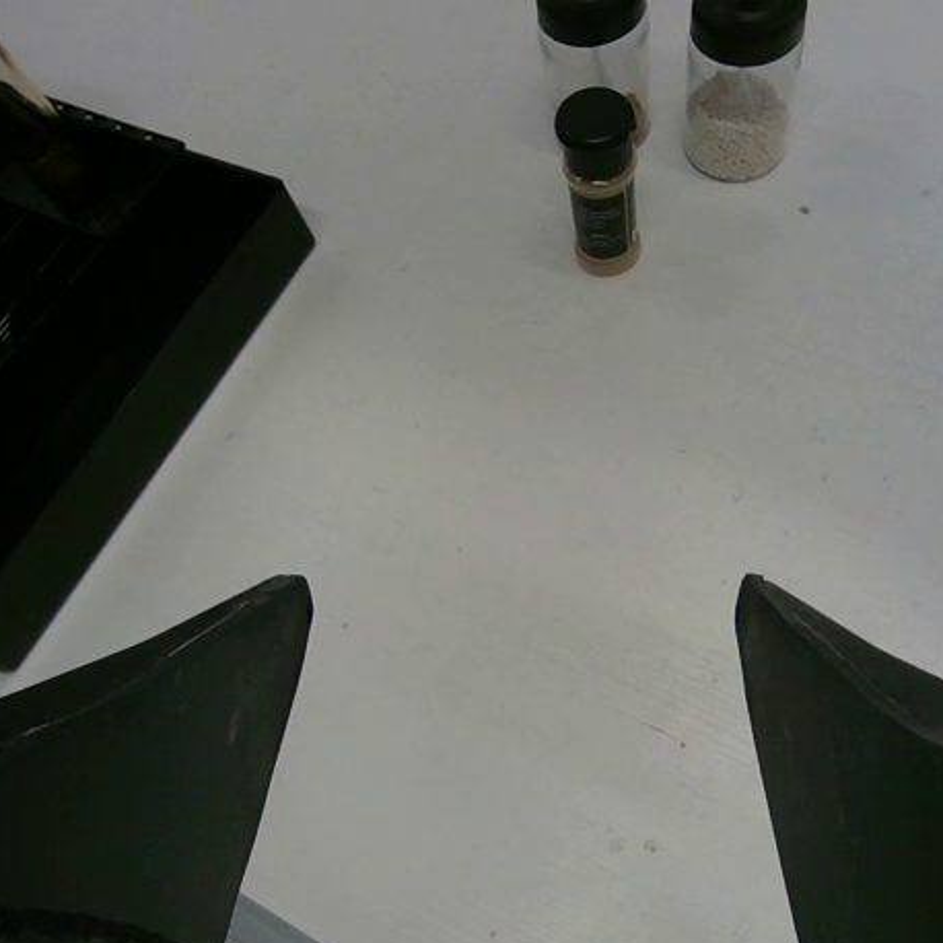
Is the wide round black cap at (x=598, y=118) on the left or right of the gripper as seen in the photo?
right
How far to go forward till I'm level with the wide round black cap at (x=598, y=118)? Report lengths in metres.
0.325
